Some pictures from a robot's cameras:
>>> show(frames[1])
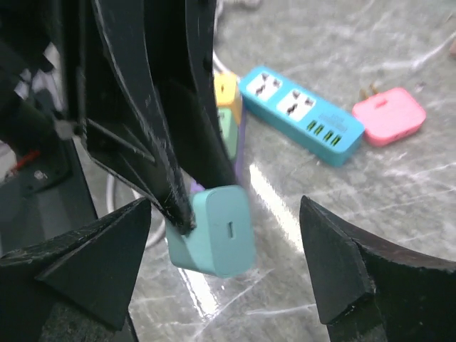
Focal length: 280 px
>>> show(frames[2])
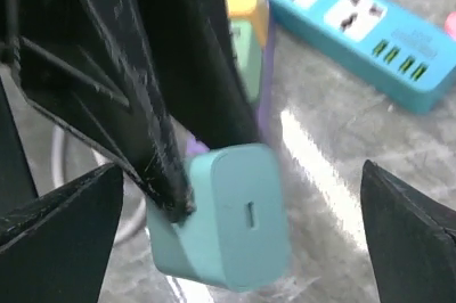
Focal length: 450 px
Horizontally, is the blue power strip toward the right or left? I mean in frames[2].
right
